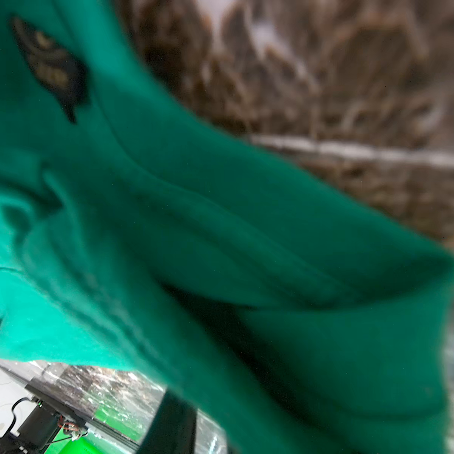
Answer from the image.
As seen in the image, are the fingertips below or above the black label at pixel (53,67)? Below.
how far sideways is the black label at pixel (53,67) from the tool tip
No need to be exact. Left by 3 cm.
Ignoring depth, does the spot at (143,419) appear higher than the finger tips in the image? No.
